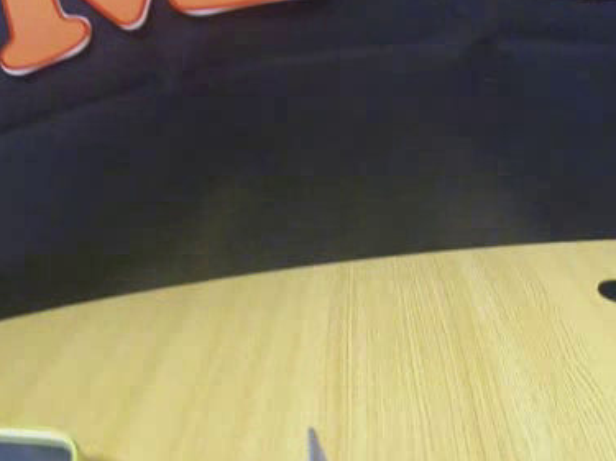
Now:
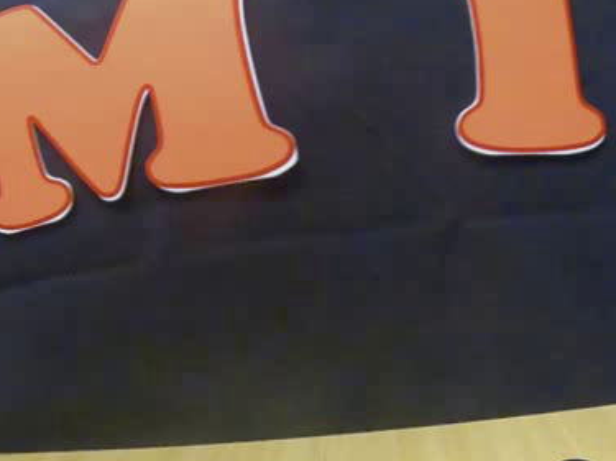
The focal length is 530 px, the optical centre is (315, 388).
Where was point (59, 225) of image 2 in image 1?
[76, 59]
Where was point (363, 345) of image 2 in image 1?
[394, 164]
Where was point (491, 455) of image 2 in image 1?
[531, 273]
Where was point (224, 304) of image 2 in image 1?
[249, 123]
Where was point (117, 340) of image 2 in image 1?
[135, 171]
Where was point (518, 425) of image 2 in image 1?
[553, 250]
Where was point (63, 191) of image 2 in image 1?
[80, 26]
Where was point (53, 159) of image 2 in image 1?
[71, 0]
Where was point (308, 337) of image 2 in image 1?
[337, 155]
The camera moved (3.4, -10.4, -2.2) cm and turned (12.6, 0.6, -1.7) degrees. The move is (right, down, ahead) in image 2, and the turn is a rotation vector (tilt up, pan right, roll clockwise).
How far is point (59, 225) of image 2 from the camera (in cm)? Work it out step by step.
Match in image 1: (76, 59)
Lens distortion: too large to triangulate
Depth ≈ 53.3 cm
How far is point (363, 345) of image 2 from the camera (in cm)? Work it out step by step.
Match in image 1: (394, 164)
Lens distortion: too large to triangulate
Depth ≈ 63.2 cm
